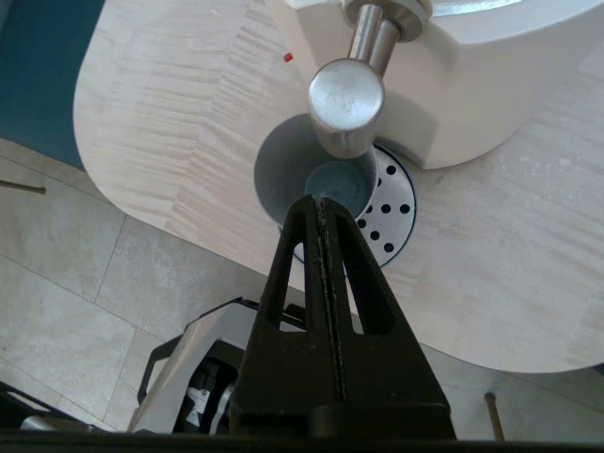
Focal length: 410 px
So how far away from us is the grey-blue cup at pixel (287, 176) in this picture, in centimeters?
About 26.1 cm from the camera.

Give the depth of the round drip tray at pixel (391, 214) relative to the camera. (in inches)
Depth: 13.1 in.

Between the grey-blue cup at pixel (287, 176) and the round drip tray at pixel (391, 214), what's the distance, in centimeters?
approx 11.2 cm

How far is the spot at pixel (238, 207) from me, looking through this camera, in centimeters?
It's roughly 41.0 cm from the lens.

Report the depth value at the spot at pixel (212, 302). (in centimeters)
That's 120.1 cm.

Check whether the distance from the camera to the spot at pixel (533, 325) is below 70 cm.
yes

